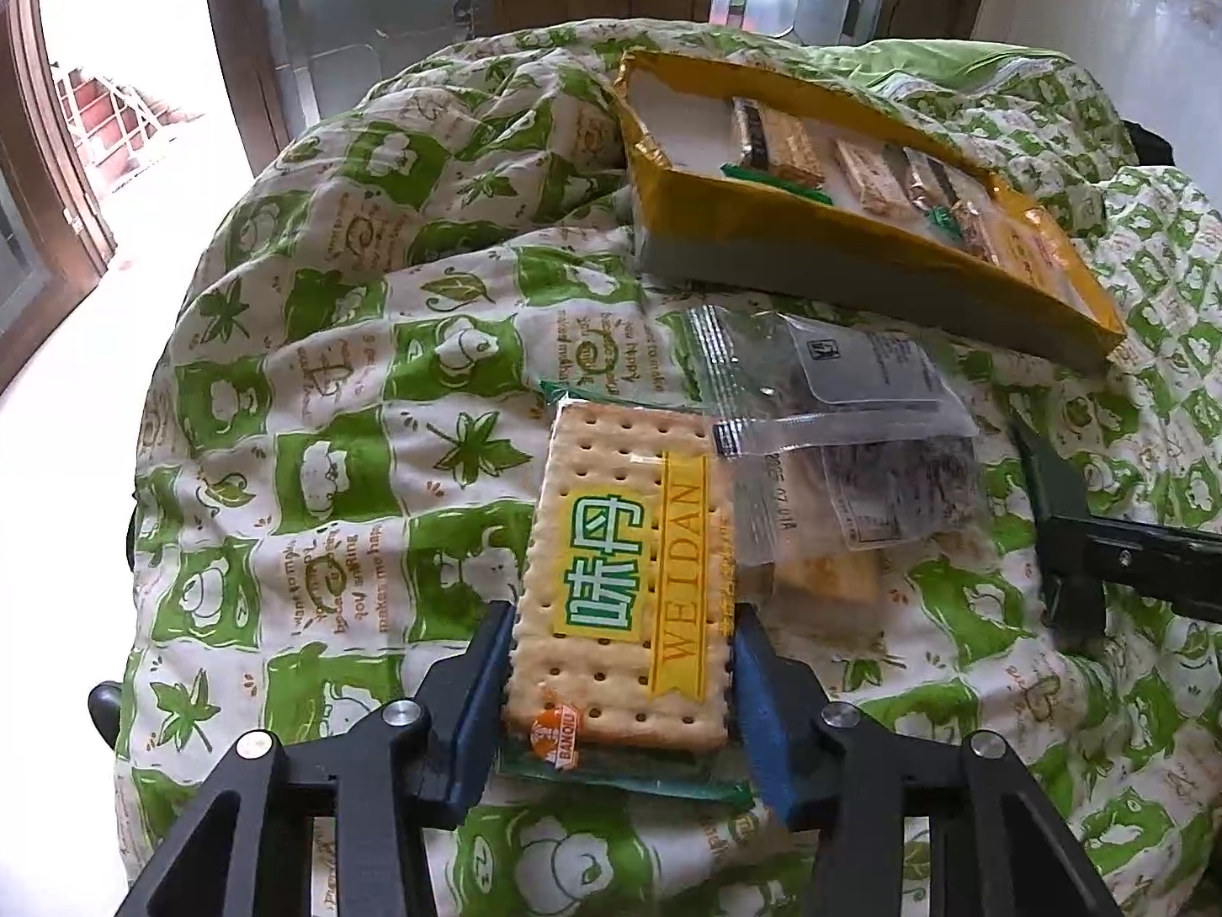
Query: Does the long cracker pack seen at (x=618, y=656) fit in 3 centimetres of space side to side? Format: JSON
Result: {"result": false}
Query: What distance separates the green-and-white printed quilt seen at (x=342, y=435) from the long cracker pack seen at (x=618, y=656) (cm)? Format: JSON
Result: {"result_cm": 10.6}
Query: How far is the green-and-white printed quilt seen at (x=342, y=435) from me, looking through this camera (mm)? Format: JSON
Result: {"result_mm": 141}
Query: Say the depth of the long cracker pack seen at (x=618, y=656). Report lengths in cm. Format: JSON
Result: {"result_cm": 9.8}
